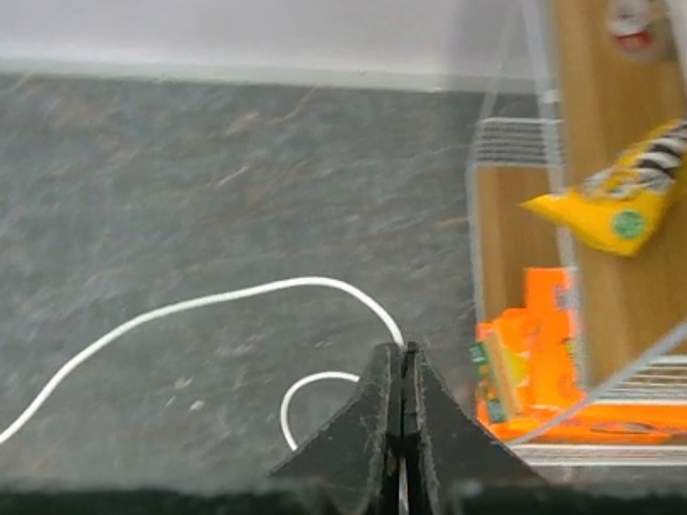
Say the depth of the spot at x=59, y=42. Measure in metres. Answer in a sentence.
The spot at x=59, y=42 has a depth from the camera of 0.736 m.
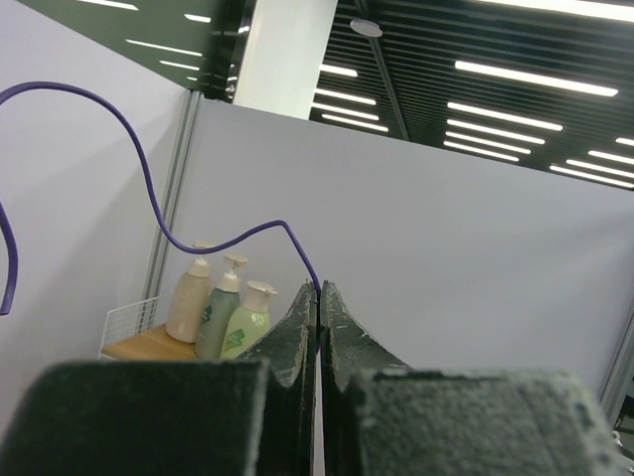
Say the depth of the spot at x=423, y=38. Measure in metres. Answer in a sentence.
The spot at x=423, y=38 has a depth from the camera of 2.465 m.
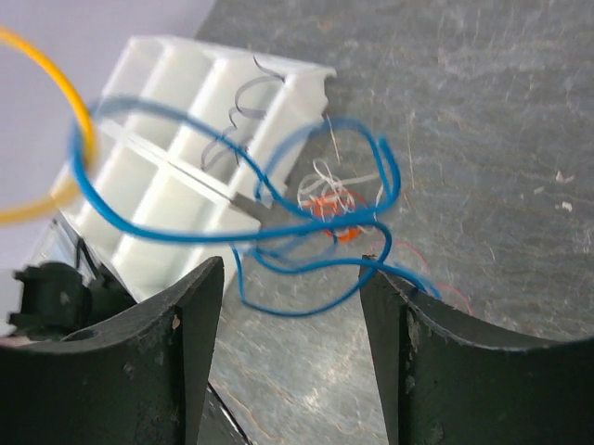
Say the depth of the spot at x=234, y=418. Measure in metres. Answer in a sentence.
The spot at x=234, y=418 has a depth from the camera of 0.388 m.
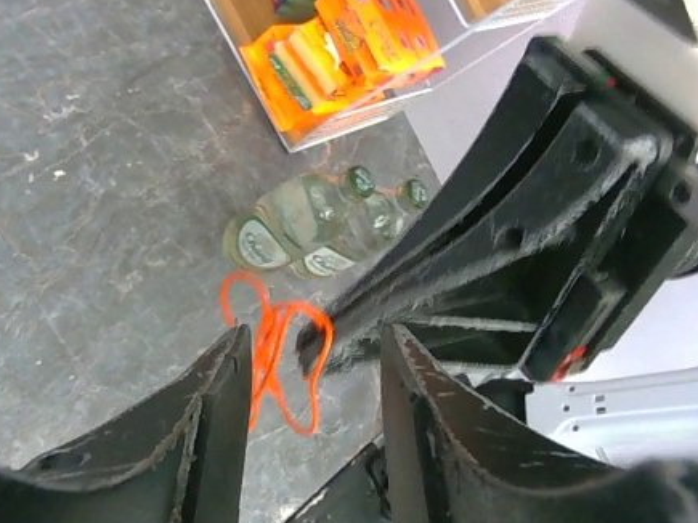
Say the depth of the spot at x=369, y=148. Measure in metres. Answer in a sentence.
The spot at x=369, y=148 has a depth from the camera of 0.791 m.
